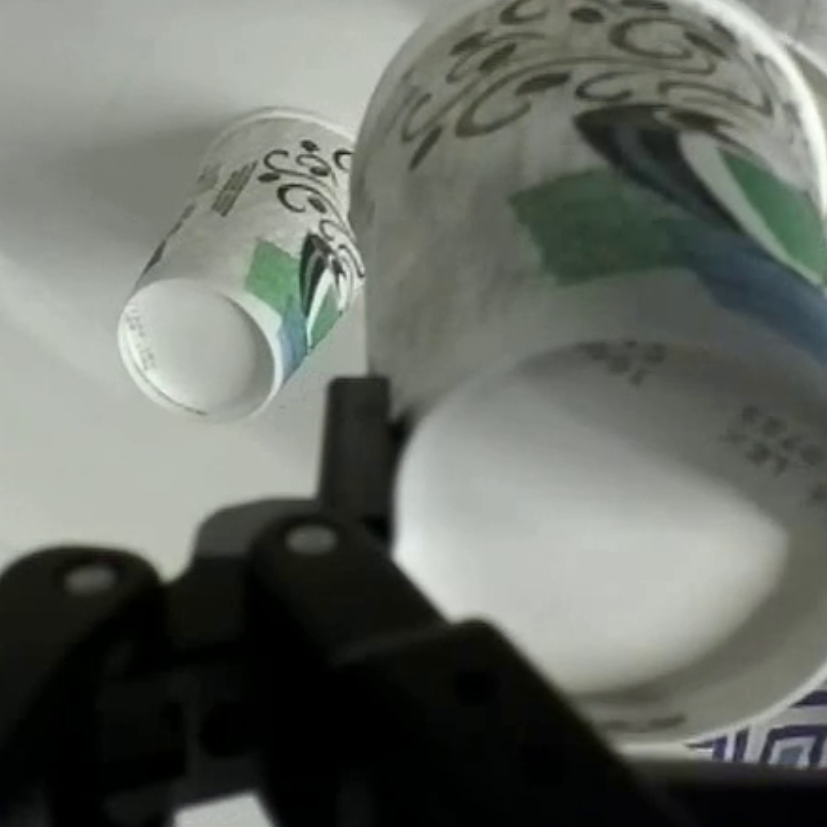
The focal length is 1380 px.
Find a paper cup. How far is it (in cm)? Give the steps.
Position in the image: (253, 281)
Edge pixels: (173, 225), (339, 315)
Apparent size = sqrt((339 - 173)**2 + (315 - 225)**2) = 189 px
Real size ~ 6.7 cm
Depth = focal length * real size / apparent size = 1380 * 6.7 / 189 = 48.9 cm
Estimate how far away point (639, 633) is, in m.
0.179
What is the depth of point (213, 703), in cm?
11.7
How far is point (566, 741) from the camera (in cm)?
9.2
